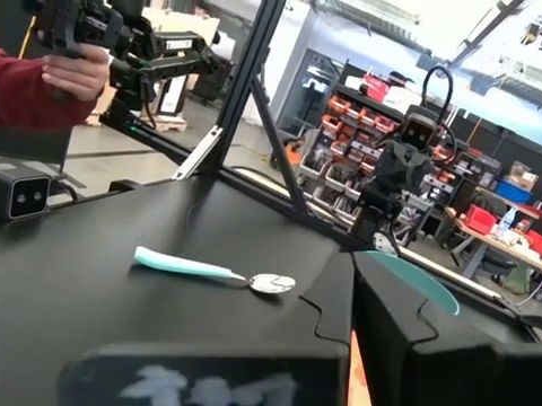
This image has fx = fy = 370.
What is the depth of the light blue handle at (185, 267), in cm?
41.6
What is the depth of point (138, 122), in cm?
84.4
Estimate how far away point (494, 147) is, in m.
4.399
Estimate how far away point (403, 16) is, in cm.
448.6
